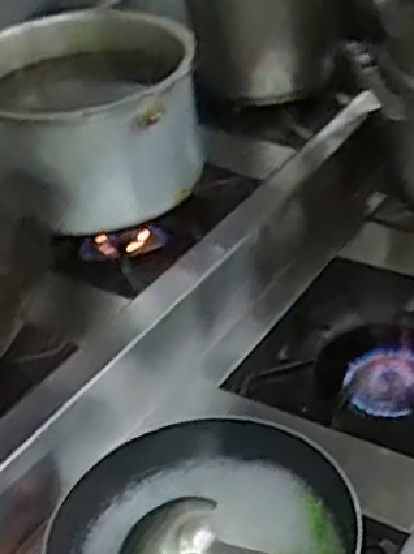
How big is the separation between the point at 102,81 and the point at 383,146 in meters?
0.39

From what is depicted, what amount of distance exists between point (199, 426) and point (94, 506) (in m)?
0.14

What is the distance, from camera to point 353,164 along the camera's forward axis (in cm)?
120.1

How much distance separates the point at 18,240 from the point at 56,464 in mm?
295

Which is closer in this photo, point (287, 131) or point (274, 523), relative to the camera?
point (274, 523)

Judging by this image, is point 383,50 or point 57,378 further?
point 383,50

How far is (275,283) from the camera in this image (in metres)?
1.25

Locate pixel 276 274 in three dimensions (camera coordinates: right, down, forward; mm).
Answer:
(106, -2, 1253)

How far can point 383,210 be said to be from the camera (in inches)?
48.45

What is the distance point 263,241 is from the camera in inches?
48.22

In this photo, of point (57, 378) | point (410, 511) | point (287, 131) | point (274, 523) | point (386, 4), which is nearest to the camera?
point (274, 523)

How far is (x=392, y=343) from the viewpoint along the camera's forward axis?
108.0 centimetres

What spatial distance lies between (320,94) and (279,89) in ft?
0.28

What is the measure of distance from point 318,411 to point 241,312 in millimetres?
260

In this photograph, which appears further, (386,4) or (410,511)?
(386,4)

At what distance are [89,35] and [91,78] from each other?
0.163 ft

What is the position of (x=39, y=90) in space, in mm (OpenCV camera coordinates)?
(-202, -220, 1081)

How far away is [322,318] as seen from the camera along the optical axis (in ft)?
3.49

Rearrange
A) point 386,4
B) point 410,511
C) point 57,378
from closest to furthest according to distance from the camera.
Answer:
1. point 410,511
2. point 57,378
3. point 386,4

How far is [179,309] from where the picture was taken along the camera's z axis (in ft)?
3.57

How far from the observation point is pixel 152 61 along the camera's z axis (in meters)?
1.12

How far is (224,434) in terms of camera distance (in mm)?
816

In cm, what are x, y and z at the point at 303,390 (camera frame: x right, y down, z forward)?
(11.9, 13.9, 98.9)
